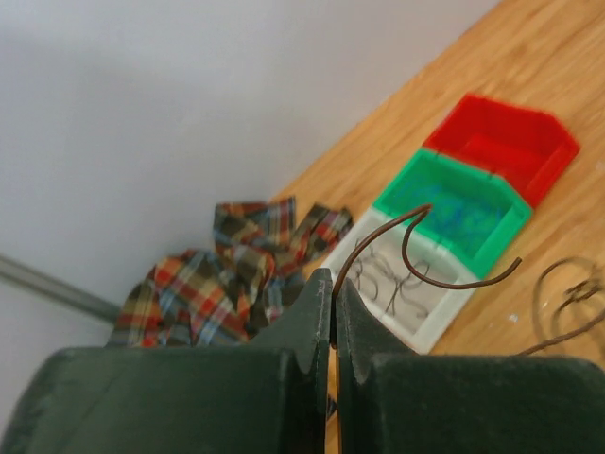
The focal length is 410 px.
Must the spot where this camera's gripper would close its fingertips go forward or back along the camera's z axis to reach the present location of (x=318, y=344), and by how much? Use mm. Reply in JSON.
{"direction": "back", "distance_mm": 66}

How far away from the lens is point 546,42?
691 mm

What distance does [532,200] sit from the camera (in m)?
0.522

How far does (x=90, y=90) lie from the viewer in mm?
578

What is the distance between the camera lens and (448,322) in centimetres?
50.2

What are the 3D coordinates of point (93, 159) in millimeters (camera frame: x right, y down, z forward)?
(-309, -100, 631)

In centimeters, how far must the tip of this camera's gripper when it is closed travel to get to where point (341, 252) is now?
43.4

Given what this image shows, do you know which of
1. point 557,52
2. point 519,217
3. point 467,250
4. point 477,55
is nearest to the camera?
point 519,217

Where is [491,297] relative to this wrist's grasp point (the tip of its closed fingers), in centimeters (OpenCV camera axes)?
(23.9, 7.4, 37.3)

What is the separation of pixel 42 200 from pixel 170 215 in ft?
0.624

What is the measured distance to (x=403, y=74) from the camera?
0.801 metres

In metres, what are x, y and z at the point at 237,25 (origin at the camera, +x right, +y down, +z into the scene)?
(-0.095, -0.299, 0.614)

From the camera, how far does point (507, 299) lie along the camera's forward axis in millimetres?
510

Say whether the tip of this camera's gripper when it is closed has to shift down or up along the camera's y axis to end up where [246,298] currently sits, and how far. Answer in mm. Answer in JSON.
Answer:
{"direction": "down", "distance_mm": 97}

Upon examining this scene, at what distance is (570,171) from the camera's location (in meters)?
0.552

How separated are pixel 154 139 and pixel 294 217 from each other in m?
0.270

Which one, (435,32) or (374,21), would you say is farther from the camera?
(435,32)

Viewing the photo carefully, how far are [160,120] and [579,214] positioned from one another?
0.618 m

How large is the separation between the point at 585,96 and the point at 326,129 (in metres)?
0.439

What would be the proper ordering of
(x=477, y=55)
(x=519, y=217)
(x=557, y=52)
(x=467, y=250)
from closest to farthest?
(x=519, y=217), (x=467, y=250), (x=557, y=52), (x=477, y=55)

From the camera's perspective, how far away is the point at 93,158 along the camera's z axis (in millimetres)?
631

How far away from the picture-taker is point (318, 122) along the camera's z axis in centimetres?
77.6

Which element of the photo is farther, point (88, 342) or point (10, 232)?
point (88, 342)

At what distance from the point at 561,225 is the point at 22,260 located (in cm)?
80.1

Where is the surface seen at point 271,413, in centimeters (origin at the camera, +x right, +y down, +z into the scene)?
(-0.2, 1.5, 3.2)

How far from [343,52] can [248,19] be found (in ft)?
0.600
